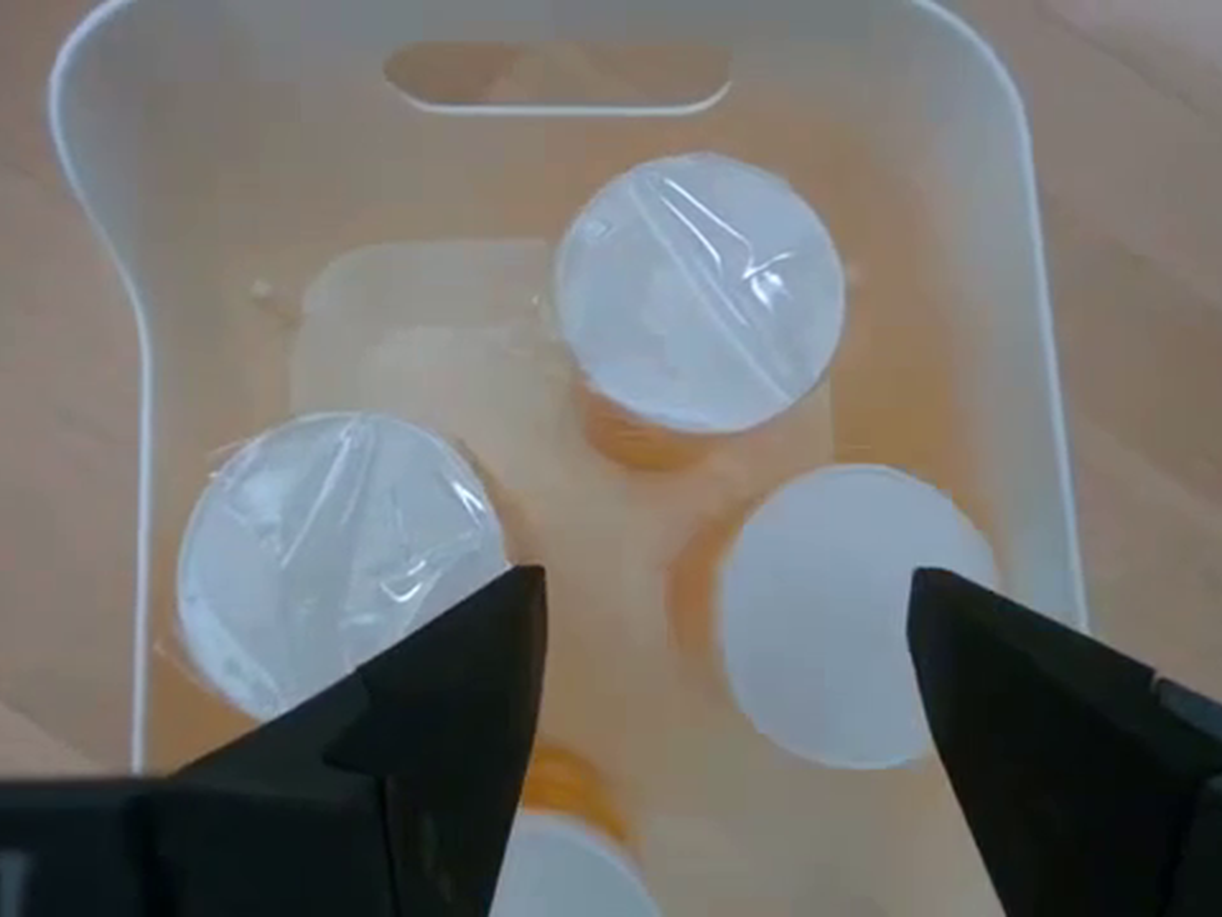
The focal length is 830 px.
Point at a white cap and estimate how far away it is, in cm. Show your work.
Position in the image: (698, 271)
Edges: (556, 292), (843, 292)
Size in the image = 843 - 556 = 287 px
Physical size ≈ 4.5 cm
Distance from the camera = focal length · physical size / size in the image = 830 · 4.5 / 287 = 13.0 cm
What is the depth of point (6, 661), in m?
0.172
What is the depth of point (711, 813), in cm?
18.6
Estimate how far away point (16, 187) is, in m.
0.186
